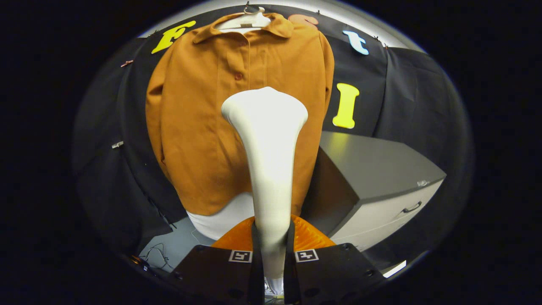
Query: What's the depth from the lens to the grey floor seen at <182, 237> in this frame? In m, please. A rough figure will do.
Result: Approximately 0.92 m.
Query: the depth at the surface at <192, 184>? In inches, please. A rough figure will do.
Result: That's 11 in.
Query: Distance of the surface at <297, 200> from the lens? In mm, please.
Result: Depth: 311 mm.
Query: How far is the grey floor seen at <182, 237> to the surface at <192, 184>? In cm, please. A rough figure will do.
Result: Roughly 129 cm.
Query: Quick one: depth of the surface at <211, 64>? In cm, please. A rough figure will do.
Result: The depth is 19 cm.
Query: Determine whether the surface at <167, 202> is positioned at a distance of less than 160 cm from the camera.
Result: yes
